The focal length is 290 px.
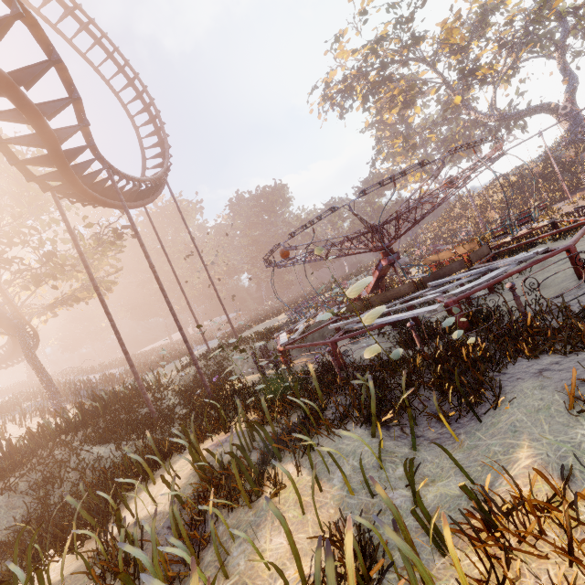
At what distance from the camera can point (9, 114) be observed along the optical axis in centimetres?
687

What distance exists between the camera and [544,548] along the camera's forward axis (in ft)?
7.18

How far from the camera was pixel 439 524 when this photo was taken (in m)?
2.88

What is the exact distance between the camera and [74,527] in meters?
5.48

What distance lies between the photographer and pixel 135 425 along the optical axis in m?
10.3

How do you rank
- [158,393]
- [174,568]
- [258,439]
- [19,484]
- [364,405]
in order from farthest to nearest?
[158,393] → [19,484] → [258,439] → [364,405] → [174,568]

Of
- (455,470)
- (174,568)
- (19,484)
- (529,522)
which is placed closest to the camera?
(529,522)

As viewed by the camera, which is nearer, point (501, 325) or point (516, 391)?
point (516, 391)

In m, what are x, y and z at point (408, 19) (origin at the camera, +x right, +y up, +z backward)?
(10.41, 24.57, -26.34)

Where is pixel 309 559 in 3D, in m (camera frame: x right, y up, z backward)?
(0.18, -2.83, -3.10)

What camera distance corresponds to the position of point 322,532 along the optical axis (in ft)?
11.0

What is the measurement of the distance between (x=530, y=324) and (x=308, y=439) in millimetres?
4828

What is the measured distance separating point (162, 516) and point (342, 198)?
80.1m

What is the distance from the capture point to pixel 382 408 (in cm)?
544

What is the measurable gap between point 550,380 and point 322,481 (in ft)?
11.3

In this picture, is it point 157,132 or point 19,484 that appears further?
point 157,132

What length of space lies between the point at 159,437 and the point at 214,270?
6538 cm

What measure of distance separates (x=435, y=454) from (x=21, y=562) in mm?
8484

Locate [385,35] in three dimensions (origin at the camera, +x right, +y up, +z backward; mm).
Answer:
(8728, 24205, -27516)

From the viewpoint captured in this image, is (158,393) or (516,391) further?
(158,393)

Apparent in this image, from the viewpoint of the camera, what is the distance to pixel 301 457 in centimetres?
479

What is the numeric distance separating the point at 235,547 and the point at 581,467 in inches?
150

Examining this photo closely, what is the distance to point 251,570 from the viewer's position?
3.23m
